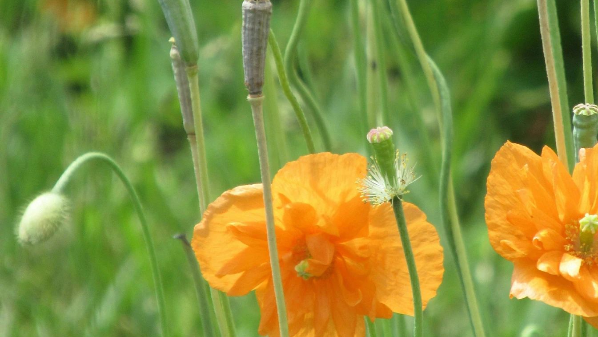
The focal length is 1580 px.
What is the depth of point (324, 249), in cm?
32.5
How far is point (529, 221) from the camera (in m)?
0.310
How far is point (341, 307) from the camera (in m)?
0.324
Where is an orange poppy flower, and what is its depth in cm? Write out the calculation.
Location: (318, 257)
Edge pixels: (200, 221), (435, 292)
Apparent size = sqrt((435 - 200)^2 + (292 - 221)^2) = 245 px
Physical size ≈ 5.0 cm
Distance = focal length * physical size / apparent size = 1580 * 5.0 / 245 = 32.2 cm
